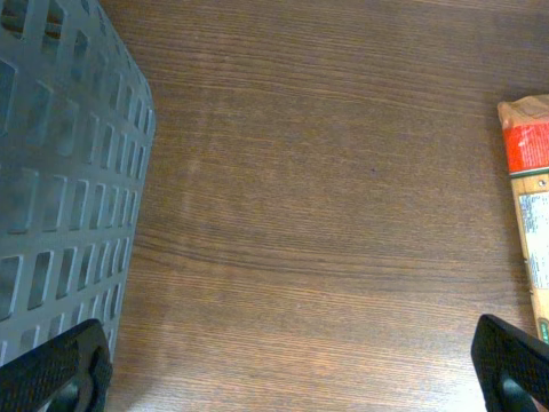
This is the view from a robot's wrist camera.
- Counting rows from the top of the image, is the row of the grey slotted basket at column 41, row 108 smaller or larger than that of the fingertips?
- Smaller.
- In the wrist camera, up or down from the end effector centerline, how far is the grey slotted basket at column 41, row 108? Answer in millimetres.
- 37 millimetres up.
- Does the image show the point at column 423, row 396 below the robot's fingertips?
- Yes.
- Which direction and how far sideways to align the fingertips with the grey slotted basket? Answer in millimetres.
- 120 millimetres left.
